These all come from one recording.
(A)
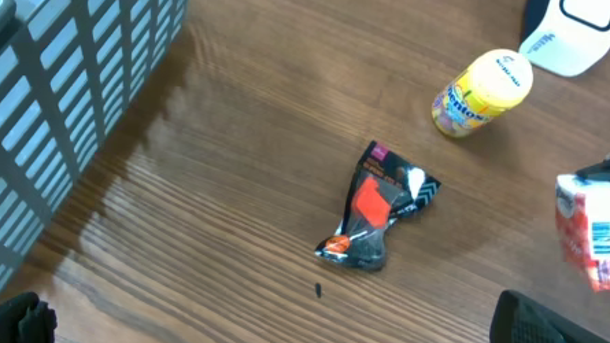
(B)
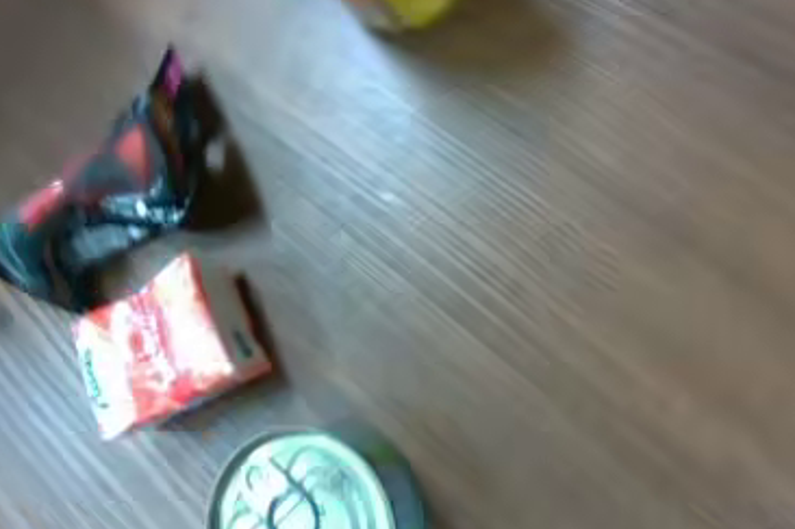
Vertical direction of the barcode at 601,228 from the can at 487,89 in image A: down
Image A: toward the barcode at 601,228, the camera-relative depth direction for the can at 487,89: closer
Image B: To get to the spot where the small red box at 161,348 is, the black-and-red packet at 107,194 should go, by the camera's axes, 1.2 in to the right, 2.5 in down and 0.8 in back.
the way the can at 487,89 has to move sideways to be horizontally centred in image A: left.
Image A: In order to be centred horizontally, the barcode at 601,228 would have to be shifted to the left.
